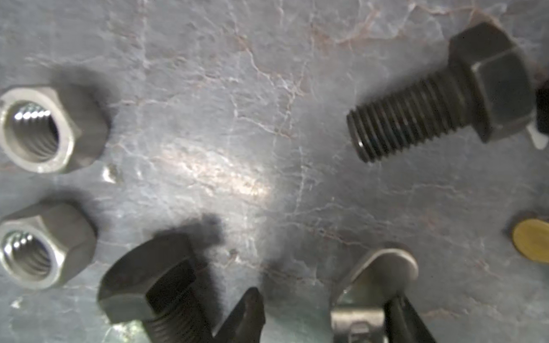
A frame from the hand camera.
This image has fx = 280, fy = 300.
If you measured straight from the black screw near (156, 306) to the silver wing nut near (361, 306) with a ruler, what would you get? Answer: ~59 millimeters
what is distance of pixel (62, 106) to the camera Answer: ~88 millimeters
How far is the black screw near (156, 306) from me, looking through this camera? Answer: ~87 millimeters
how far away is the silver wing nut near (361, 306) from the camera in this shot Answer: ~90 millimeters
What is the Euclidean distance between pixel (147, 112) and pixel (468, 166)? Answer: ~101 millimeters
